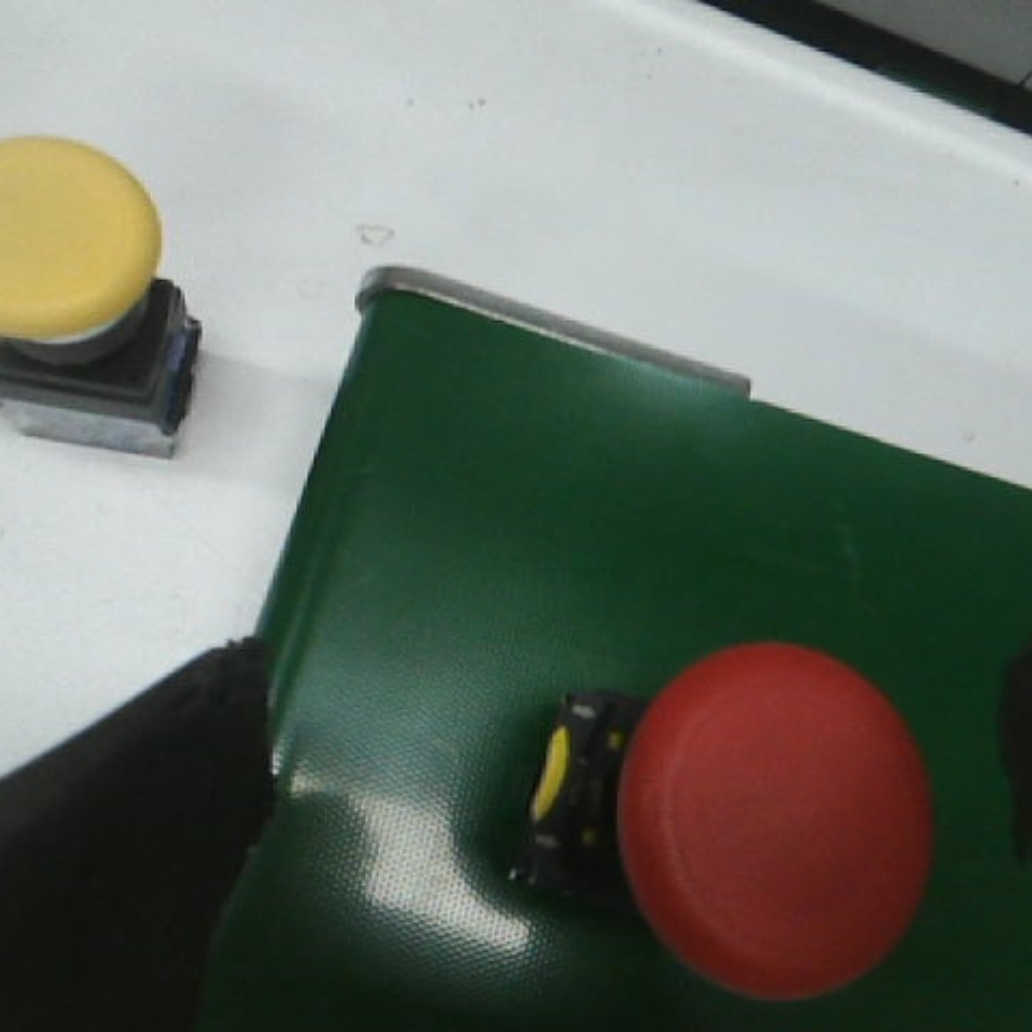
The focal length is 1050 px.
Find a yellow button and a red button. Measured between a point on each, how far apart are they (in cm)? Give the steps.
Yellow button: pixel (54, 224), depth ≈ 18.7 cm
Red button: pixel (772, 807), depth ≈ 12.7 cm
Offset in the image plane ≈ 14.6 cm
Depth offset = 18.7 - 12.7 = 6.0 cm
Straight-line distance = √(offset in the image plane² + depth offset²) = √(14.6² + 6.0²) = 15.8 cm
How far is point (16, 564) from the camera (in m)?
0.237
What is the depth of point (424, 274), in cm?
20.9
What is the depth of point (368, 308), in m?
0.209
